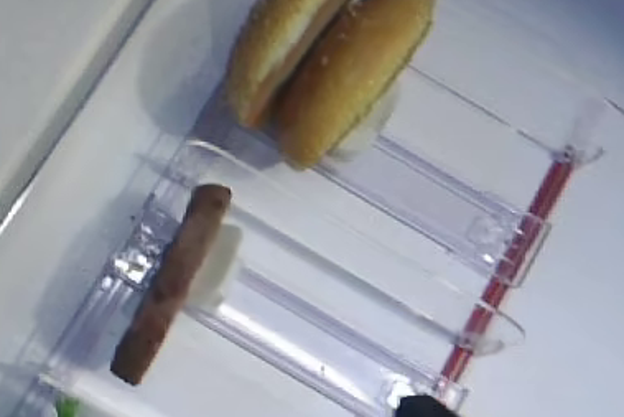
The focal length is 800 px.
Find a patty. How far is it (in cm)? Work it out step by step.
Position in the image: (172, 284)
Endpoints: (123, 381), (220, 184)
Size in the image = √((220 - 123)² + (381 - 184)²) = 220 px
Actual size ≈ 8.8 cm
Distance = focal length × actual size / size in the image = 800 × 8.8 / 220 = 32.0 cm
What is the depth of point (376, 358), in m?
0.396
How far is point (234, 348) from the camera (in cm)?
39.0
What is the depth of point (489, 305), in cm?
40.6
